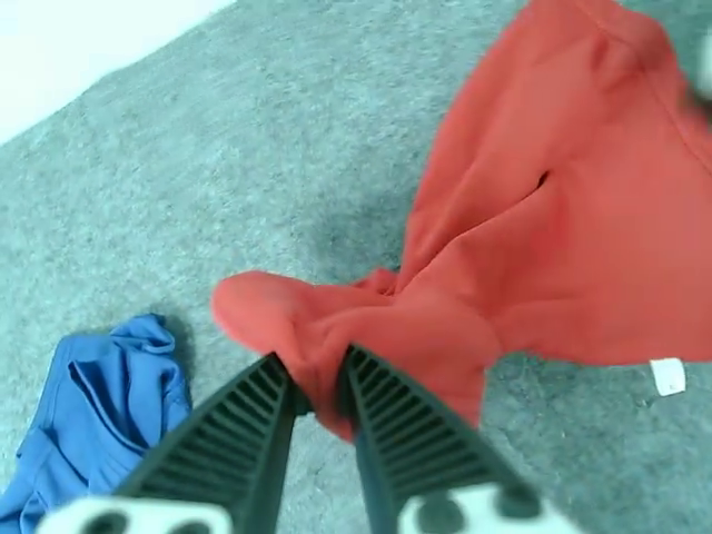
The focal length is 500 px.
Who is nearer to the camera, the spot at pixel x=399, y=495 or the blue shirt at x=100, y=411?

The spot at pixel x=399, y=495.

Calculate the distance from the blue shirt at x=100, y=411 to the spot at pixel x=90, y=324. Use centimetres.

~9 cm.

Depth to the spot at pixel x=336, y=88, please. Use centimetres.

~34 cm.

